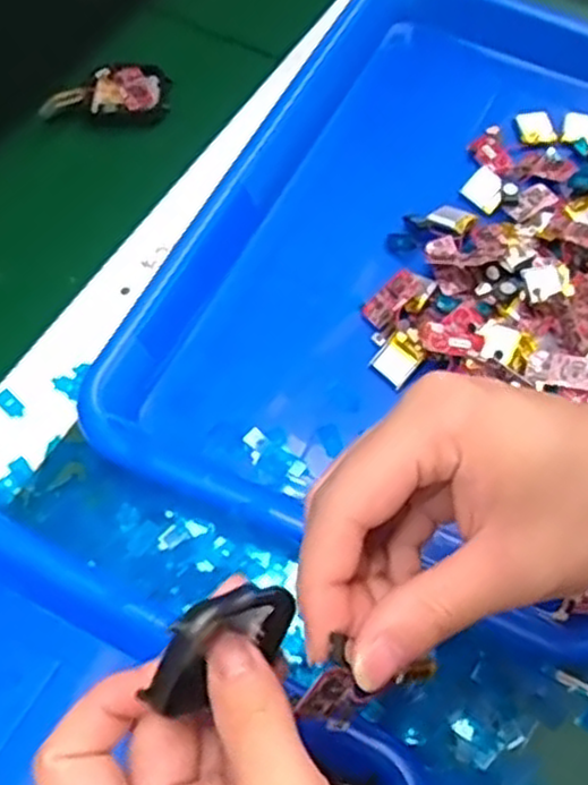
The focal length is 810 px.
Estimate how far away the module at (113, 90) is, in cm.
44.9
